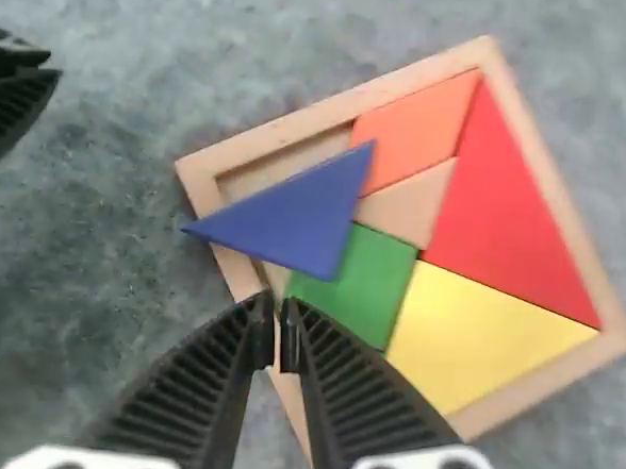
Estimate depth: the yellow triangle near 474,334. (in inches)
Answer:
6.6 inches
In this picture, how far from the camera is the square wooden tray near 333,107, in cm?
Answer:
16.4 centimetres
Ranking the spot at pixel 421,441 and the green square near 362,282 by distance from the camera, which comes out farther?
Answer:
The green square near 362,282
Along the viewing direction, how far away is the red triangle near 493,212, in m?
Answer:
0.169 metres
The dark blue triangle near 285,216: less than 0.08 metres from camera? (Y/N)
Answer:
N
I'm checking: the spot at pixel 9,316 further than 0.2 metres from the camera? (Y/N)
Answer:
N
